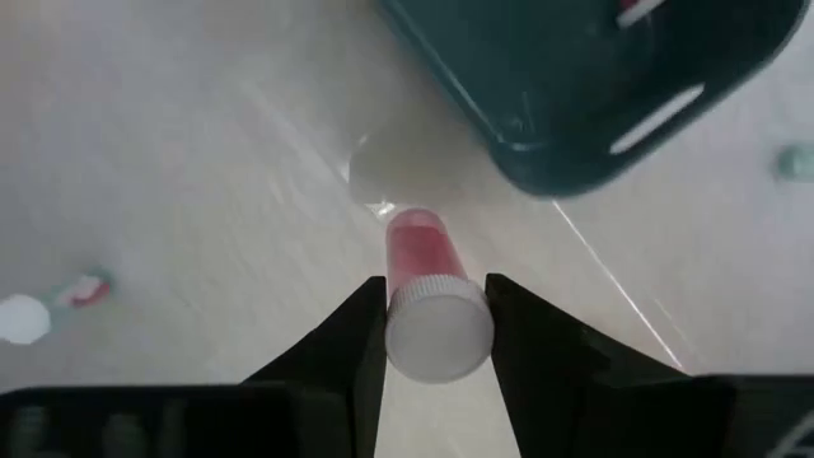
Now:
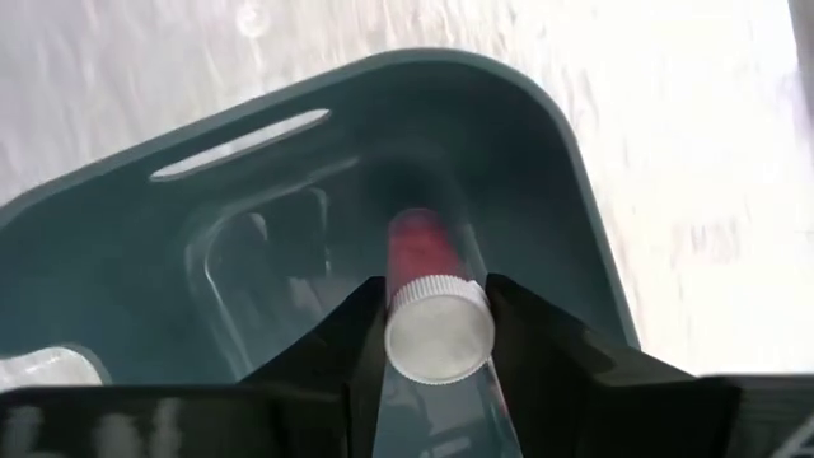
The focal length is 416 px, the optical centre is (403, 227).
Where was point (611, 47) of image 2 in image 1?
out of view
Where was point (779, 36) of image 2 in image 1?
out of view
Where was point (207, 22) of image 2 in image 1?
out of view
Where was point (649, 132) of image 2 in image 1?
out of view
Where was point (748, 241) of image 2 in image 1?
out of view
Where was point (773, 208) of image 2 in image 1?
out of view
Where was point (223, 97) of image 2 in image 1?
out of view
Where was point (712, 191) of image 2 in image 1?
out of view
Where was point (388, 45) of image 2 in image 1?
out of view
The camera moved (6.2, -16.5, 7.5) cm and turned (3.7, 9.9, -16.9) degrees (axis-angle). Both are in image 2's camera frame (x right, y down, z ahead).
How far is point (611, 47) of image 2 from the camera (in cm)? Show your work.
Match in image 1: out of view, so can't triangulate
Estimated depth ≈ 16.6 cm
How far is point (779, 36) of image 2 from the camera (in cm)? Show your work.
Match in image 1: out of view, so can't triangulate
Estimated depth ≈ 16.9 cm
